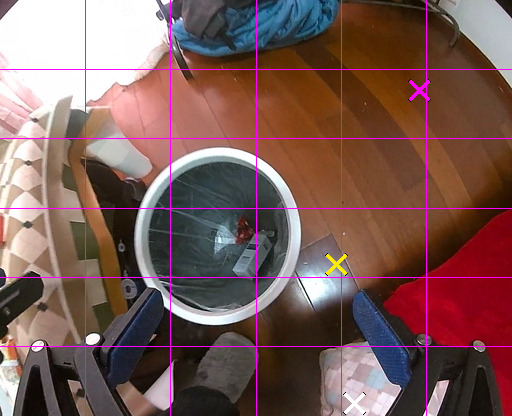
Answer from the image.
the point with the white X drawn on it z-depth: 170 mm
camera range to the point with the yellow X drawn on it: 525 mm
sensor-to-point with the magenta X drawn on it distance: 593 mm
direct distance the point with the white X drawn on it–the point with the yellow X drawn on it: 374 mm
